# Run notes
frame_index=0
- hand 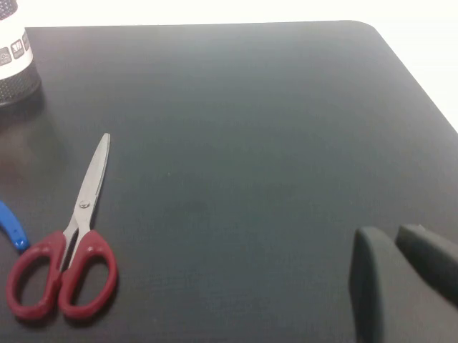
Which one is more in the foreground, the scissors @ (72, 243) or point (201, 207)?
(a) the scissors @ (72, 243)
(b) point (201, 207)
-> (a) the scissors @ (72, 243)
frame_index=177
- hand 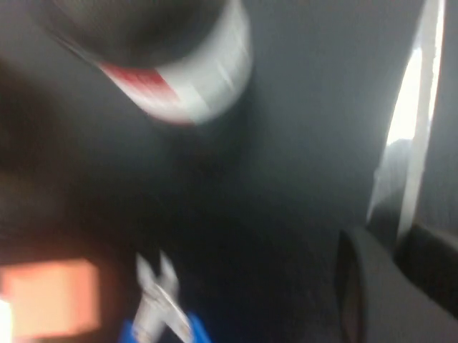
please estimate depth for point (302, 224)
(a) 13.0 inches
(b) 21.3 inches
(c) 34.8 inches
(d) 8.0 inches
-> (a) 13.0 inches
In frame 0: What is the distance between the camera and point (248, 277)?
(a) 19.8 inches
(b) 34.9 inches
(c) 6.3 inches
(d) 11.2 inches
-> (d) 11.2 inches
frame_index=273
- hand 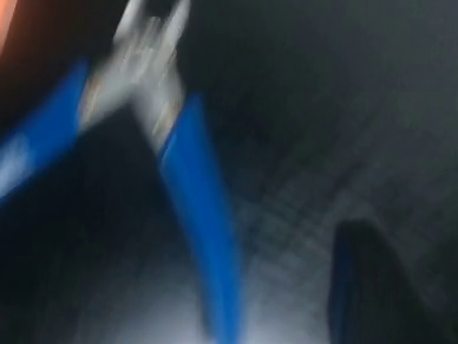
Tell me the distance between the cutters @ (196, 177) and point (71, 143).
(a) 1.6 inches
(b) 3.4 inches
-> (a) 1.6 inches
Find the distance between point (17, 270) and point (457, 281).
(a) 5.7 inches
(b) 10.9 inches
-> (a) 5.7 inches
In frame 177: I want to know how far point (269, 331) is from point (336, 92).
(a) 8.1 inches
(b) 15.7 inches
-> (a) 8.1 inches
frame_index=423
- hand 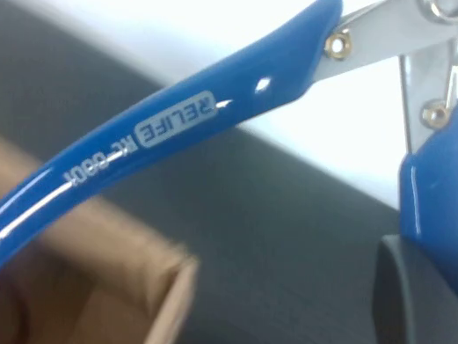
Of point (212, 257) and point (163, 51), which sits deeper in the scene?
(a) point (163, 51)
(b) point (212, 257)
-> (a) point (163, 51)
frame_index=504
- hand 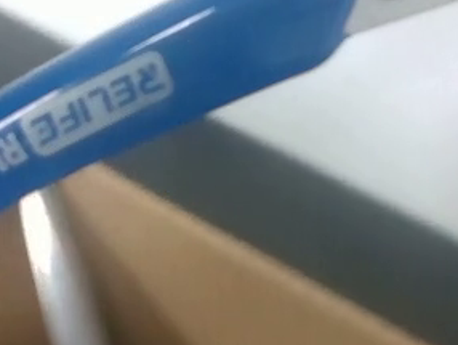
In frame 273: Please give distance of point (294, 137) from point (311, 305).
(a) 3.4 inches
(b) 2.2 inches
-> (b) 2.2 inches
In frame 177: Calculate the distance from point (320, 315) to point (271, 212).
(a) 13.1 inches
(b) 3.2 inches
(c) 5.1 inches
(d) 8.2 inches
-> (b) 3.2 inches
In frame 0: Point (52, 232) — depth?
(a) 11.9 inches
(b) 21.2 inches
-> (a) 11.9 inches
